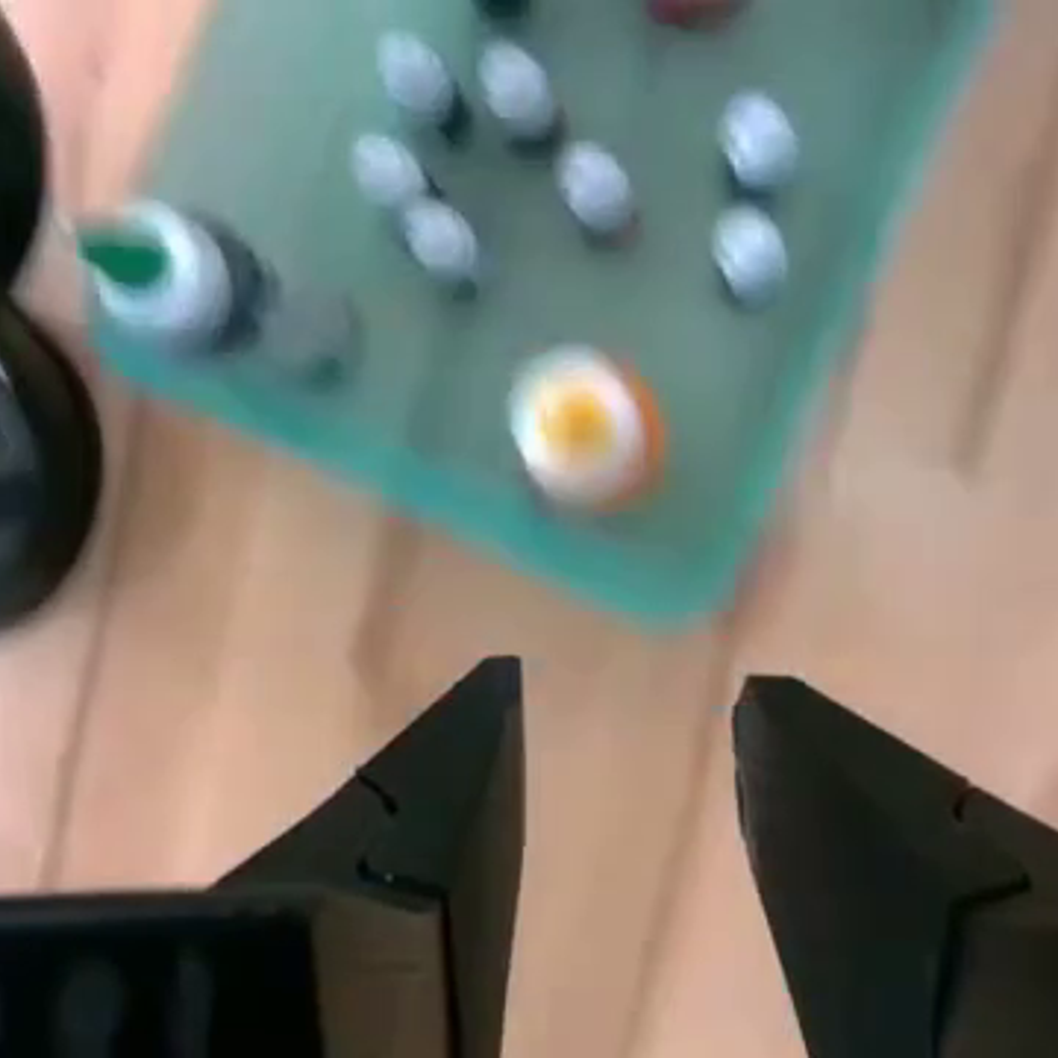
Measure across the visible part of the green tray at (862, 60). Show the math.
Actual size ≈ 23.7 cm
Edges: (197, 50), (861, 330)
Apparent size = √((861 - 197)² + (330 - 50)²) = 721 px
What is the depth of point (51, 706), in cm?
33.5
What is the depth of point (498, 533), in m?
0.308
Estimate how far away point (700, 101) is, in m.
0.293
